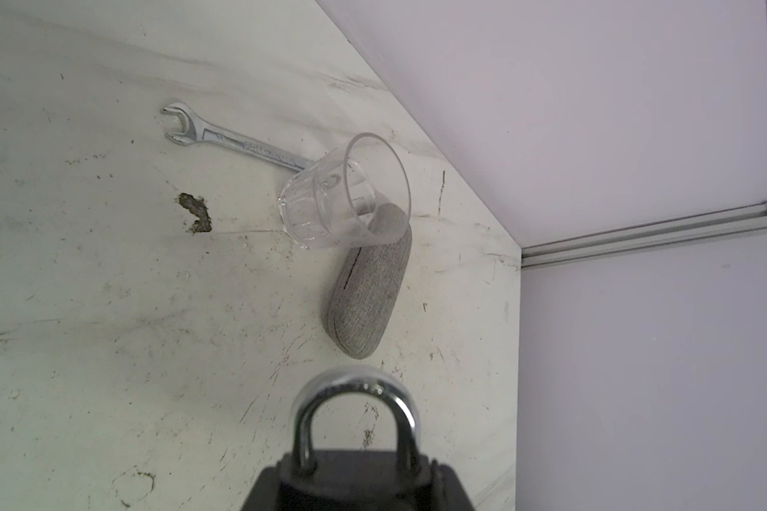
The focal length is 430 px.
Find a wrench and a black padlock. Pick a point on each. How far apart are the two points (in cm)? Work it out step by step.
Wrench: at (187, 130), depth ≈ 31.3 cm
Black padlock: at (354, 496), depth ≈ 8.3 cm
Offset across the image ≈ 17.9 cm
Depth offset = 31.3 − 8.3 = 23.0 cm
Total distance = √(offset across the image² + depth offset²) = √(17.9² + 23.0²) = 29.1 cm
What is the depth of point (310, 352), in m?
0.373
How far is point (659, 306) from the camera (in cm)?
65.5
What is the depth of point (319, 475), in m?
0.089
